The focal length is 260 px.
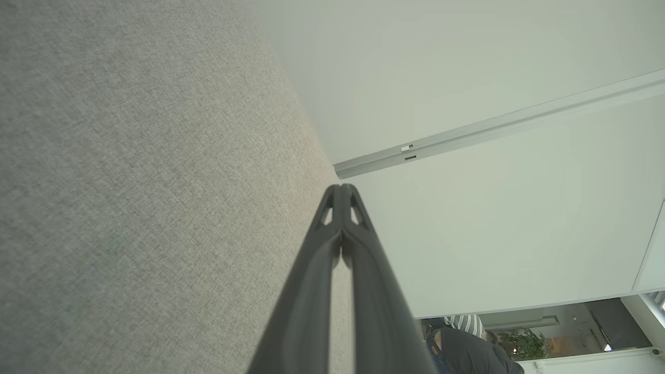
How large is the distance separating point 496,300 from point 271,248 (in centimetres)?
125.9

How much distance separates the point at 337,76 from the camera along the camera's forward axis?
26.66 inches

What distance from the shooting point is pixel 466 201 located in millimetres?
835

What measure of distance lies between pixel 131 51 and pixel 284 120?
18.0 cm

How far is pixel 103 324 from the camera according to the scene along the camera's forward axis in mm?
113

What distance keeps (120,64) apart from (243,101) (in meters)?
0.110

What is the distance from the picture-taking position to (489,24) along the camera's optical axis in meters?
0.543

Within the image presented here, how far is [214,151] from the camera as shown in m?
0.197

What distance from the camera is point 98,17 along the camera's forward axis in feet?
0.464

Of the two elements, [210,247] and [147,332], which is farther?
[210,247]

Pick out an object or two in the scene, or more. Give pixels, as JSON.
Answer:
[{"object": "person", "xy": [463, 346]}]

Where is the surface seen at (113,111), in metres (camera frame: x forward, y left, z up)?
(0.137, 0.124, 0.037)

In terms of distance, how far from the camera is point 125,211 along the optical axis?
0.132 m

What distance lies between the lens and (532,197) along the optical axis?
2.514 feet

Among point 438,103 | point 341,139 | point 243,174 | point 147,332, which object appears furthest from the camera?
point 341,139

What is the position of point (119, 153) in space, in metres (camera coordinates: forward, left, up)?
(0.135, 0.118, 0.013)

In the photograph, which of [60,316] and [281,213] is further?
[281,213]

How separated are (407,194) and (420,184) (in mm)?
57
